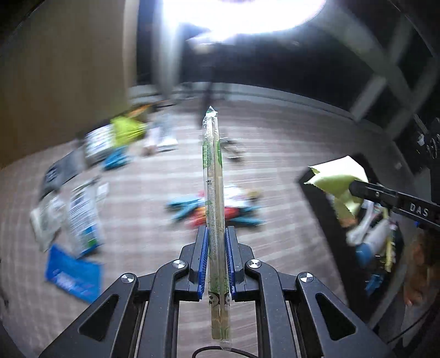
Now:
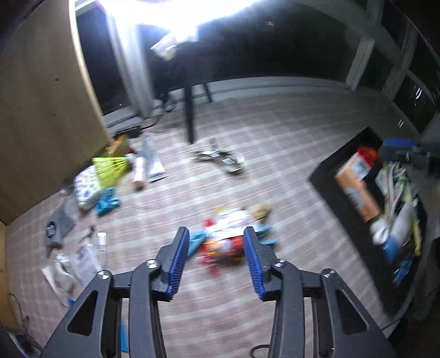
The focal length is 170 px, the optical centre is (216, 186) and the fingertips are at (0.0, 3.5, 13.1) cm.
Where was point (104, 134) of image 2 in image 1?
[125, 102]
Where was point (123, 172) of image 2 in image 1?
[136, 137]
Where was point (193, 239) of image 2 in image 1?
[186, 203]
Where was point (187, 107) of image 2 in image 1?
[205, 98]
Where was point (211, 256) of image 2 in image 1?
[200, 220]
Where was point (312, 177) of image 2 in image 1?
[301, 180]
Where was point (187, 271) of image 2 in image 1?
[175, 231]
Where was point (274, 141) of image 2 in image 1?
[275, 144]
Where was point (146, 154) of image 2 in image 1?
[160, 127]
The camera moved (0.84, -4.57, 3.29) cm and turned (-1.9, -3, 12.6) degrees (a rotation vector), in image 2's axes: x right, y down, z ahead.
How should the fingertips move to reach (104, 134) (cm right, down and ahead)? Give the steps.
Same point in image 1: (125, 102)
Lens distortion: too large to triangulate
Estimated depth ≈ 24.3 cm
Right of the camera ≈ -20.0 cm
Down from the camera ≈ -9.2 cm
From the fingertips = (right, down, depth) − fingertips = (-20.0, -9.2, 24.3) − (0.0, 3.5, 13.1) = (-20.0, -12.7, 11.2) cm
Is that point where the fingertips would close? no
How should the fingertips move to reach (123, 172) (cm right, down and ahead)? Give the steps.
Same point in image 1: (136, 137)
Lens distortion: too large to triangulate
Estimated depth ≈ 27.6 cm
Right of the camera ≈ -17.1 cm
Down from the camera ≈ -2.6 cm
From the fingertips = (right, down, depth) − fingertips = (-17.1, -2.6, 27.6) − (0.0, 3.5, 13.1) = (-17.1, -6.1, 14.5) cm
Is that point where the fingertips would close? no
